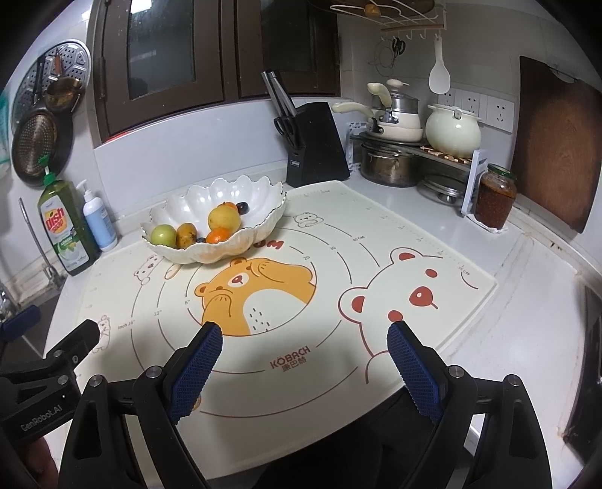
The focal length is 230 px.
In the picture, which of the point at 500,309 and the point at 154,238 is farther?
the point at 154,238

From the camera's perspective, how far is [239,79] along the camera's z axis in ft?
1.61

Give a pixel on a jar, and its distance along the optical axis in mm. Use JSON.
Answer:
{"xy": [495, 199], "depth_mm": 379}

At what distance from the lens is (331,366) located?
22.0 centimetres

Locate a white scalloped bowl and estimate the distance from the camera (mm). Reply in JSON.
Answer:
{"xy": [256, 196], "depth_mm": 488}

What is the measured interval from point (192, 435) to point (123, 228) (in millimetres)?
543

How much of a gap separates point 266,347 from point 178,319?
0.13 m

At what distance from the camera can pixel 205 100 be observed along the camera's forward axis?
0.48 m

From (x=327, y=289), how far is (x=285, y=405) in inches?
6.47

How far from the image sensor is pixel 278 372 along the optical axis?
0.712ft

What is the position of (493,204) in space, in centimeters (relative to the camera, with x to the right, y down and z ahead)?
(43.2, -12.5, 38.7)

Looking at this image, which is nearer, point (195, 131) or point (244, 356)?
point (244, 356)

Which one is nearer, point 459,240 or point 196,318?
point 196,318

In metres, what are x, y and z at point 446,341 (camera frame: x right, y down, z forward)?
(0.168, 0.098, 0.225)

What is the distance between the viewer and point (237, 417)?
17.6 centimetres

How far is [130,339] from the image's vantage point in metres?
0.24

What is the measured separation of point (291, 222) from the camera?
459mm

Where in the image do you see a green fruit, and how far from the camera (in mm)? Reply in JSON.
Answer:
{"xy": [164, 235], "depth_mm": 324}

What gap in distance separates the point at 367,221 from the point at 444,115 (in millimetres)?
348

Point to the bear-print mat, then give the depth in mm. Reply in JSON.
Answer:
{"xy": [294, 361], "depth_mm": 227}

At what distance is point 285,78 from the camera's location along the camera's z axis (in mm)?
553

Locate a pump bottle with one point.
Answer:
[100, 222]

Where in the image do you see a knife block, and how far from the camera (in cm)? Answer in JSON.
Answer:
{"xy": [316, 145], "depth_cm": 53.4}
